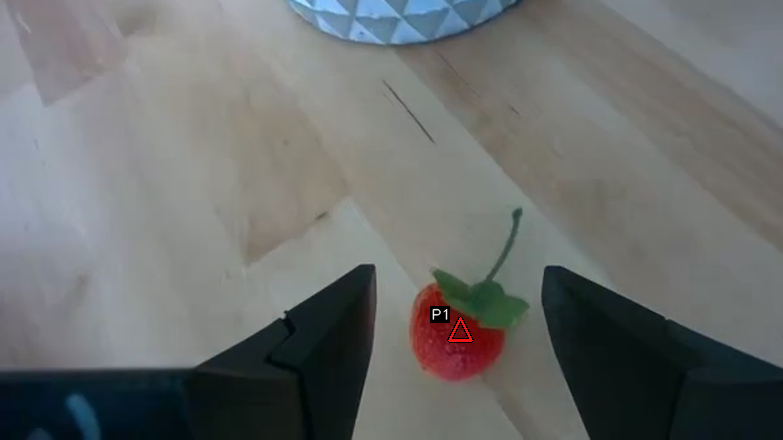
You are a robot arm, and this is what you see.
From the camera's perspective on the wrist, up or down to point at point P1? down
